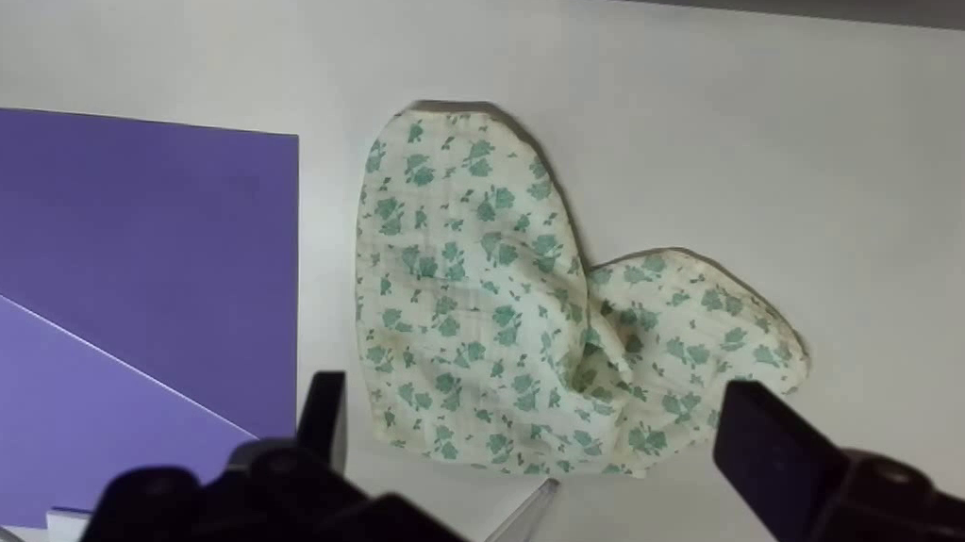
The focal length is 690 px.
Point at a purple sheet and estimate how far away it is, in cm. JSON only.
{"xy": [110, 226], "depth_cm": 46.3}
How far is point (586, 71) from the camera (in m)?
0.414
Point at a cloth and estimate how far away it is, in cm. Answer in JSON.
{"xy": [474, 291], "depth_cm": 45.7}
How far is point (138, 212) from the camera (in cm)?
45.9
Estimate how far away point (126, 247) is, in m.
0.469
